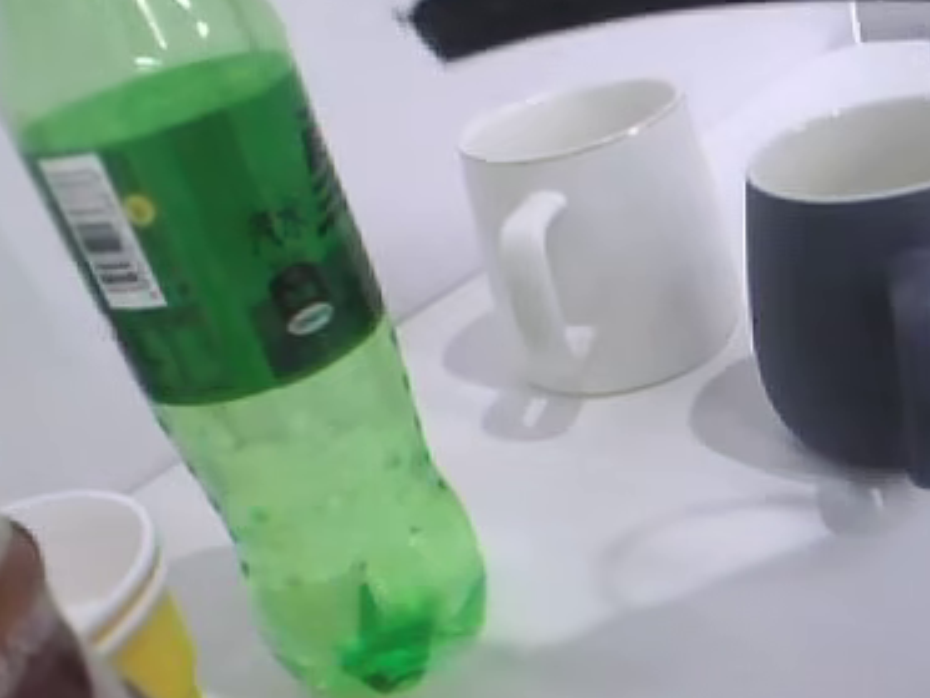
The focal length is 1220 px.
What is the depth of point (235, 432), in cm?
27.1
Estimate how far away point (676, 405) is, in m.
0.406
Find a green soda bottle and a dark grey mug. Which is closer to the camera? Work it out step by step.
Green soda bottle: at (150, 98), depth ≈ 24.0 cm
Dark grey mug: at (908, 302), depth ≈ 29.9 cm
Depths: 24.0 < 29.9
Closer to the camera: green soda bottle
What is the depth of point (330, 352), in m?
0.271
